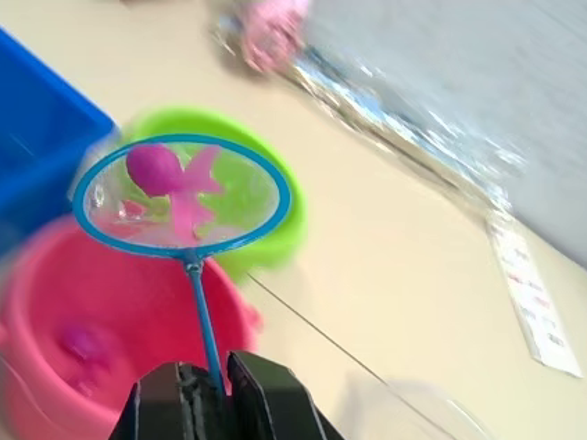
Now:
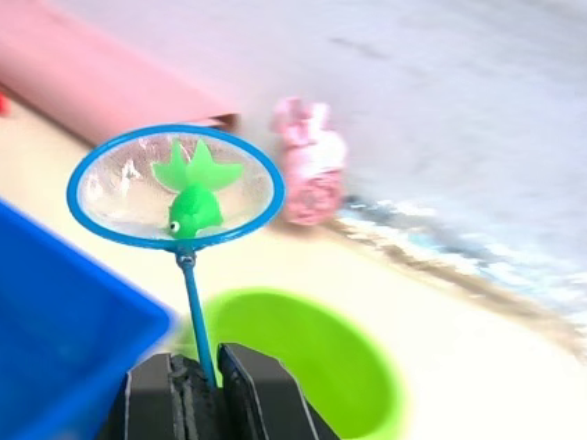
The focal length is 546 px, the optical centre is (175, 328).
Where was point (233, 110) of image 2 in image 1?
out of view
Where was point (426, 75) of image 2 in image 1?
out of view
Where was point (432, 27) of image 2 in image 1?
out of view
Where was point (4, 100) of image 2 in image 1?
out of view
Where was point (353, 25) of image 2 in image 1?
out of view
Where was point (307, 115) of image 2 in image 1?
out of view
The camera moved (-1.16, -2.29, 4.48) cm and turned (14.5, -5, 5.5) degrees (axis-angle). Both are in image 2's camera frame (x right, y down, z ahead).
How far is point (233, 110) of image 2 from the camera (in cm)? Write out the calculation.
Same point in image 1: out of view, so can't triangulate
Depth ≈ 62.7 cm
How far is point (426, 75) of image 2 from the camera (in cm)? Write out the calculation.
Same point in image 1: out of view, so can't triangulate
Depth ≈ 52.2 cm
